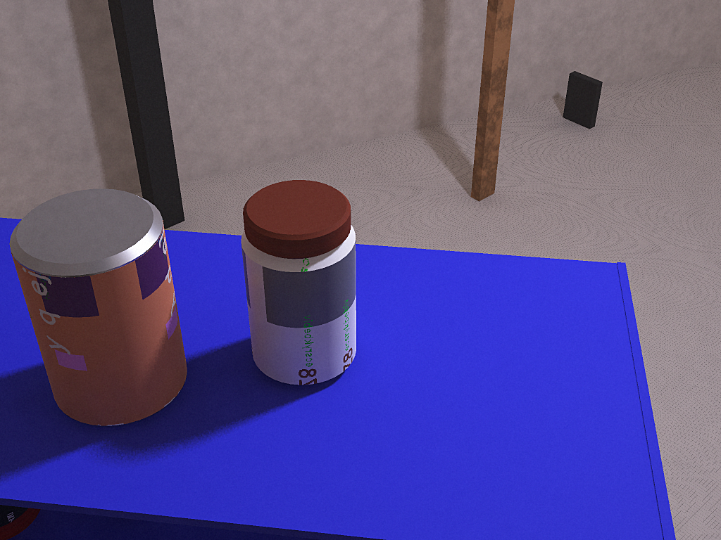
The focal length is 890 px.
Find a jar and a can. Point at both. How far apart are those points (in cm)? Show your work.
Jar: pixel (300, 280), depth ~ 45.1 cm
Can: pixel (102, 304), depth ~ 42.5 cm
Gap across the image ~ 9.4 cm
Depth gap = 45.1 - 42.5 = 2.6 cm
Total distance = sqrt(gap across the image**2 + depth gap**2) = sqrt(9.4**2 + 2.6**2) = 9.8 cm
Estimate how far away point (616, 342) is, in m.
0.533
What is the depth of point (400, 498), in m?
0.441
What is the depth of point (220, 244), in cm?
61.4
